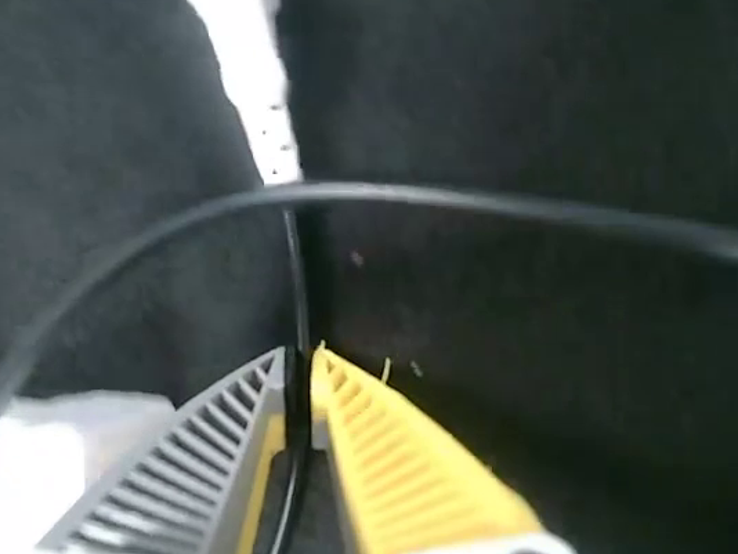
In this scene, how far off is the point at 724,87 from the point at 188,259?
0.101 meters

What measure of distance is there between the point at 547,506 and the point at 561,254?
0.046 meters

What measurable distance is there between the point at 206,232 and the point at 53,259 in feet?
0.112

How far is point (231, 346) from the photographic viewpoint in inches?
4.87

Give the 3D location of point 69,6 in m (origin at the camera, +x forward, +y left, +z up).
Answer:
(0.125, 0.061, 0.055)

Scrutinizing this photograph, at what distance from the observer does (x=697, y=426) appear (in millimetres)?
114

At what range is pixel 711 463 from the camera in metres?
0.113

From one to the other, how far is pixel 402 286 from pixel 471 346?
17 mm

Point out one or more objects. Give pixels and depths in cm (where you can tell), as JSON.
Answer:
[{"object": "white plug", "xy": [234, 24], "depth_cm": 10.7}, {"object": "thin black cord", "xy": [296, 259]}]

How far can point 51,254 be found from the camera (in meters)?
0.128

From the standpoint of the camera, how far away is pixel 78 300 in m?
0.126

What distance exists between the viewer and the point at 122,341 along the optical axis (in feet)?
0.416

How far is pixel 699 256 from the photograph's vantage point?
112 millimetres

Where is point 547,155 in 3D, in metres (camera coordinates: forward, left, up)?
(0.115, -0.032, 0.022)

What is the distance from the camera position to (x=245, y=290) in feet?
0.403
